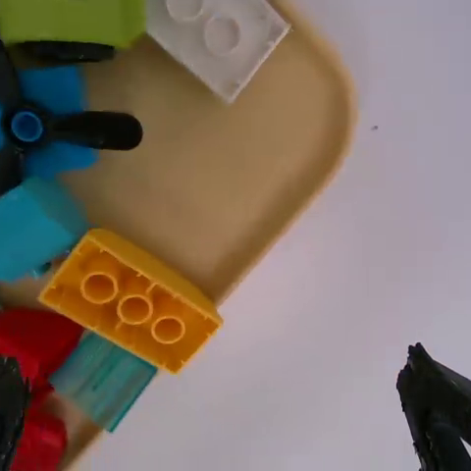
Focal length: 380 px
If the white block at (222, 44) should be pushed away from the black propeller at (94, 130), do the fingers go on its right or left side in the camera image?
left

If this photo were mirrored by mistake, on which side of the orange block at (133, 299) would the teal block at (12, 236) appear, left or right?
right

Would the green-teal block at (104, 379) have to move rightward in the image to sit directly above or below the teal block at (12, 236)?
no

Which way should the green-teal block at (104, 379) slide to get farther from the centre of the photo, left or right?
left

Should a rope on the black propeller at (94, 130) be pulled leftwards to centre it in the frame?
no

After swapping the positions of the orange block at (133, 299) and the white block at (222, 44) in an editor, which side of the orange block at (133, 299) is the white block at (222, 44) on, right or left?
left

